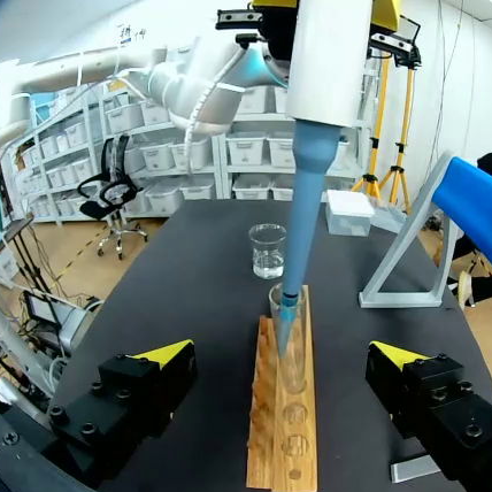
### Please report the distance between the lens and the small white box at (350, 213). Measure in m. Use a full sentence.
Along the camera's viewing axis, the small white box at (350, 213) is 0.539 meters out.

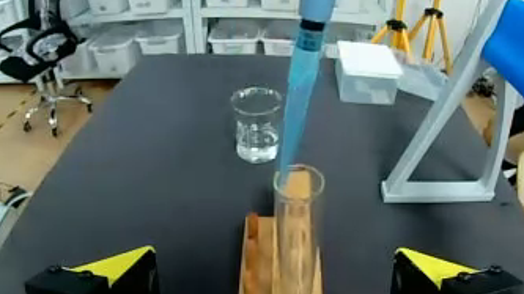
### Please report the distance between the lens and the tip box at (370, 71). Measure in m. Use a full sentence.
Along the camera's viewing axis, the tip box at (370, 71) is 0.539 meters out.

